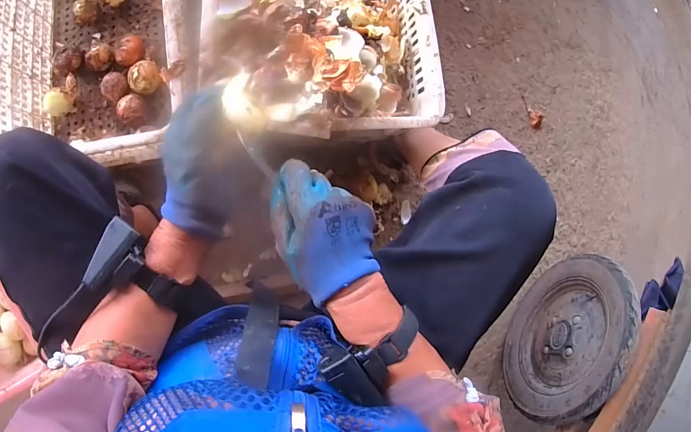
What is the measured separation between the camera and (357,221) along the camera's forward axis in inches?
13.30

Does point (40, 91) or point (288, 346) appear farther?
point (40, 91)

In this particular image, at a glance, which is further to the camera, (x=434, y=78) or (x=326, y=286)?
(x=434, y=78)

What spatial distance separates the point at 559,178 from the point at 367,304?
2.644 feet

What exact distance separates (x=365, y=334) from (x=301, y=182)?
0.488ft

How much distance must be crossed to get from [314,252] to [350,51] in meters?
0.308

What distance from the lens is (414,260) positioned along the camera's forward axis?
17.47 inches

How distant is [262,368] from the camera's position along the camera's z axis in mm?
306

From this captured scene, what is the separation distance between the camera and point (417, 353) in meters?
0.335

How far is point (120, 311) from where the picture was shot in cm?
28.6

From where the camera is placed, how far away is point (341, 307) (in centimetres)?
33.5

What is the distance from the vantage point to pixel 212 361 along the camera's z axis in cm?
31.9

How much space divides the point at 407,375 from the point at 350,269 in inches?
4.56

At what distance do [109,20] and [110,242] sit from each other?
0.625m

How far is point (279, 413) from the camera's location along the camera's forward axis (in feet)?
0.637

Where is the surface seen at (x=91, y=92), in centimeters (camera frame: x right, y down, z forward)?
(-50.7, -25.4, 61.6)

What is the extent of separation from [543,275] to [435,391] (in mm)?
649

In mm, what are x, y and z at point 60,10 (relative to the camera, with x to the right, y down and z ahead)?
(-606, -461, 570)

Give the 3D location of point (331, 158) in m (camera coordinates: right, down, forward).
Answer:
(-0.027, -0.113, 0.751)

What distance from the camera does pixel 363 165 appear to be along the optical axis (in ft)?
2.482
